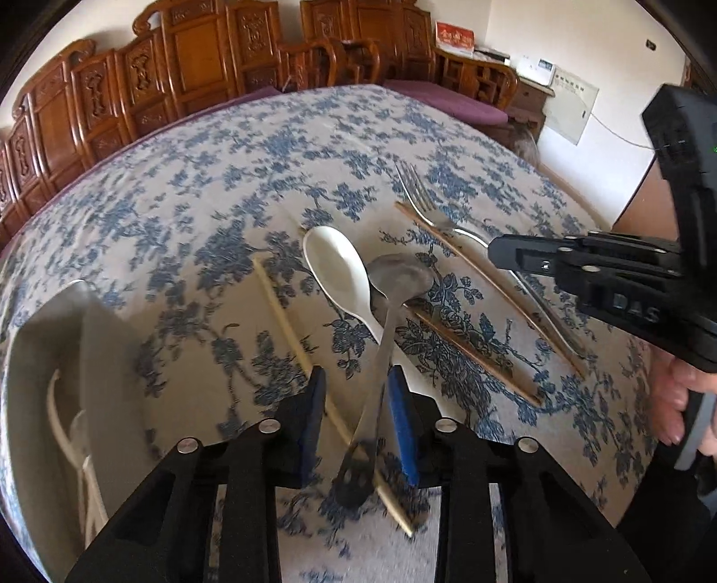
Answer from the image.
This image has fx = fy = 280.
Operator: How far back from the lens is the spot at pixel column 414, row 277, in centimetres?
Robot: 18.1 centimetres or so.
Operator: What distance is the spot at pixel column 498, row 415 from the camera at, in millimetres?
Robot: Somewhere near 136 millimetres.
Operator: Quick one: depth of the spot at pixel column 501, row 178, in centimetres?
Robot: Roughly 28.2 centimetres from the viewpoint.
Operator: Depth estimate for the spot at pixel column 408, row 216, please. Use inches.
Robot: I'd estimate 8.7 inches.
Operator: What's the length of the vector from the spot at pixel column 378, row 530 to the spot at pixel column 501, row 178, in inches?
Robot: Roughly 14.3 inches.
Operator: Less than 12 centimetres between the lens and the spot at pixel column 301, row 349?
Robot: no
